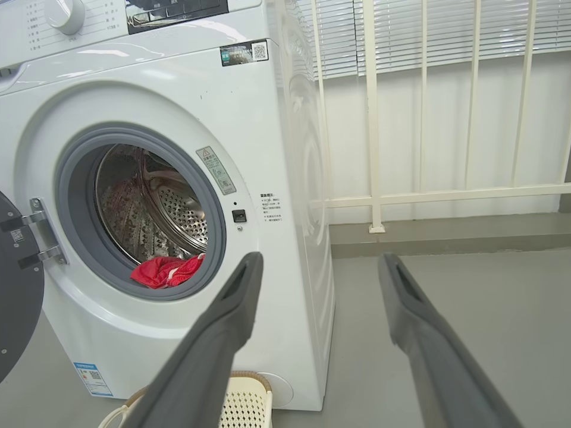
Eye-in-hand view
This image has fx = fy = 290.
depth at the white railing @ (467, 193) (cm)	117.4
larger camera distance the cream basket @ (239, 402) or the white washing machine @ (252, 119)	cream basket
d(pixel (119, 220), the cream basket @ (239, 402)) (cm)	49.4
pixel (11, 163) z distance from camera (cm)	54.4
